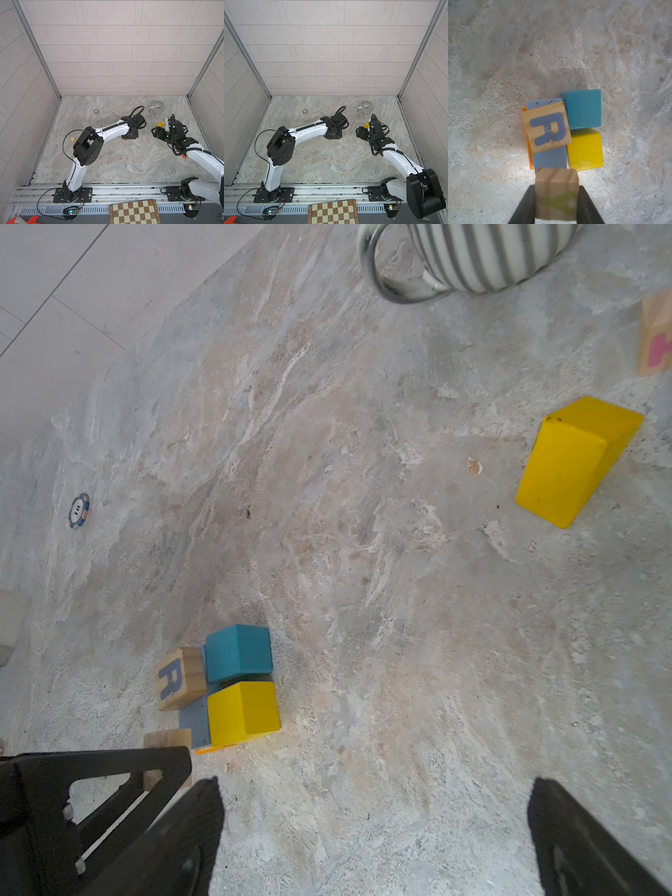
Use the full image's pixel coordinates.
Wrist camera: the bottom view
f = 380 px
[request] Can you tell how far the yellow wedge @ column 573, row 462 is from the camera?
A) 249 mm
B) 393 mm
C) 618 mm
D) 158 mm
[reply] D) 158 mm
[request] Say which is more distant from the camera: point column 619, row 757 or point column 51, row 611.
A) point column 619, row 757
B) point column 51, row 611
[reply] B) point column 51, row 611
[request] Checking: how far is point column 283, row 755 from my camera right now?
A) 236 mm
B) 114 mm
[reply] A) 236 mm
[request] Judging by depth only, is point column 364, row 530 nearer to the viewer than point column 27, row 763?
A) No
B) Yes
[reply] A) No
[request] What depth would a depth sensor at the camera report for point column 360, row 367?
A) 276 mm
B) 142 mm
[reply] A) 276 mm
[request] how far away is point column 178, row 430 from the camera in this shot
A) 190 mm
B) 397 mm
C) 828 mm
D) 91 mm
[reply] B) 397 mm
